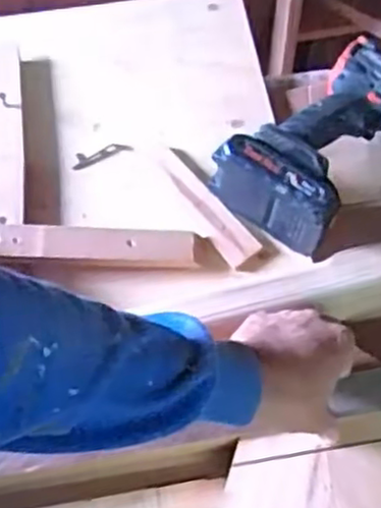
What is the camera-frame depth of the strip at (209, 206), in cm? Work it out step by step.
Edges: (156, 151), (252, 256)
True size parallel to the image plane ~ 13.6 cm
Apparent size = sqrt((252 - 156)**2 + (256 - 151)**2) = 142 px
Focal length ~ 710 px
Depth = focal length * true size / apparent size = 710 * 13.6 / 142 = 68.0 cm
